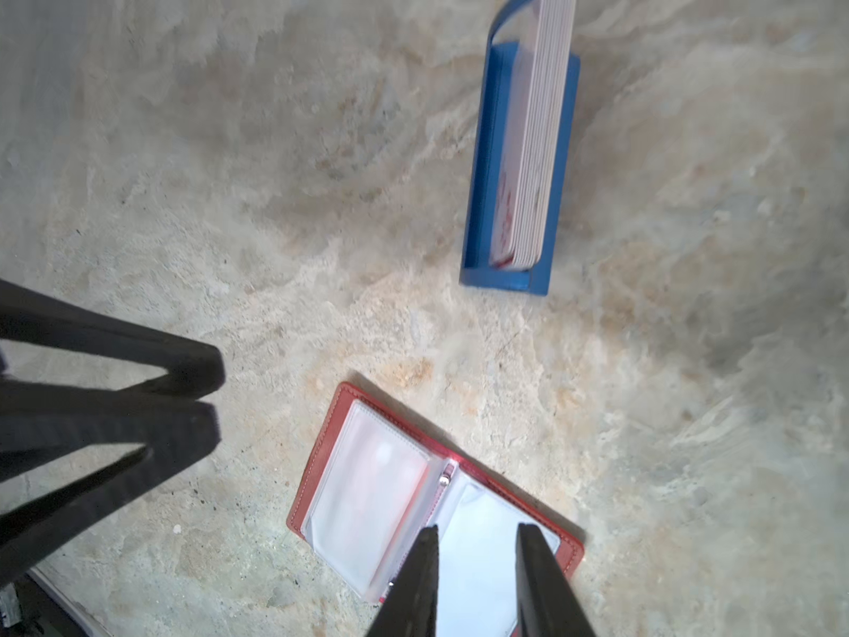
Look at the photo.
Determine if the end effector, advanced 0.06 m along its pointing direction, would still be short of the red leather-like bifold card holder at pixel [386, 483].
Yes
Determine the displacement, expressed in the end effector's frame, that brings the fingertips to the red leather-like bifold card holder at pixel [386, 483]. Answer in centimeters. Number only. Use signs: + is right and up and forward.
-4.9, -6.8, 8.6
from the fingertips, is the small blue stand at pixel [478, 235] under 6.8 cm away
No
